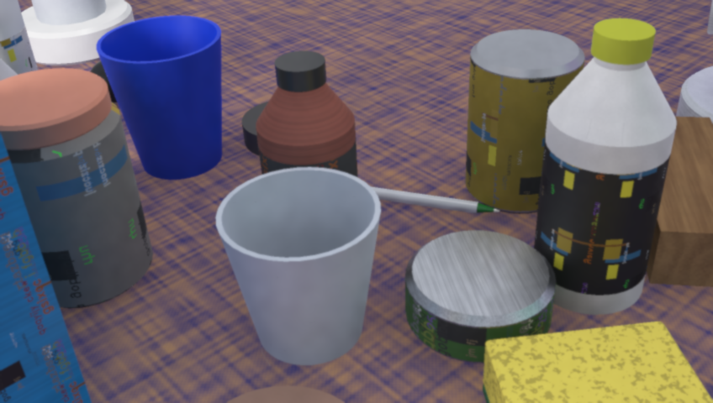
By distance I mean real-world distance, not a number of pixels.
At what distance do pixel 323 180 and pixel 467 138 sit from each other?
0.14m

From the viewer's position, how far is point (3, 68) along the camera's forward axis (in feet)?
1.59

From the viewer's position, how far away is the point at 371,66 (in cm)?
76.9

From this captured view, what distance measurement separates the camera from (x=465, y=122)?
0.67m

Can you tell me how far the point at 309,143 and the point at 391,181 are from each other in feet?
0.47

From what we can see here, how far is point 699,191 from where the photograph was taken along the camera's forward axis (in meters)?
0.49

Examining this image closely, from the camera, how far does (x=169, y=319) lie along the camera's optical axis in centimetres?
47.6

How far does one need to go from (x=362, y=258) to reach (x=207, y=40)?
282mm

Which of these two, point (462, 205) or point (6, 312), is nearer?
point (6, 312)

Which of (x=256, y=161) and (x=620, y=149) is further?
(x=256, y=161)

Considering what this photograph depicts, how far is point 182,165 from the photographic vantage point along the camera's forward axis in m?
0.60

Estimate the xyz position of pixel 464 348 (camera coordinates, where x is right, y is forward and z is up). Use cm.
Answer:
(5.8, 42.6, -8.0)

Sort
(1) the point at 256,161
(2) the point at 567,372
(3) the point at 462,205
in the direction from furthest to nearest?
(1) the point at 256,161 → (3) the point at 462,205 → (2) the point at 567,372

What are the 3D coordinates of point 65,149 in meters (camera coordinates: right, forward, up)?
(-0.159, 0.429, 0.029)

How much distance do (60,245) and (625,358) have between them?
0.32m

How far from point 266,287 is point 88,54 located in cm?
49.9

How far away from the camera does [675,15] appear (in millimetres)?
844

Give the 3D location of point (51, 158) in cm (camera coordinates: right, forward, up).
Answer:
(-16.5, 42.5, 2.3)

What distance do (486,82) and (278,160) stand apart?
0.475 feet

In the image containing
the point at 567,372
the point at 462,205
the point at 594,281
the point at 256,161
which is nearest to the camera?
the point at 567,372

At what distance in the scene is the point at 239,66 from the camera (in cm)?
78.3

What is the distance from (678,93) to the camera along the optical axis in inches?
27.29

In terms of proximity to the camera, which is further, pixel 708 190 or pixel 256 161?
pixel 256 161
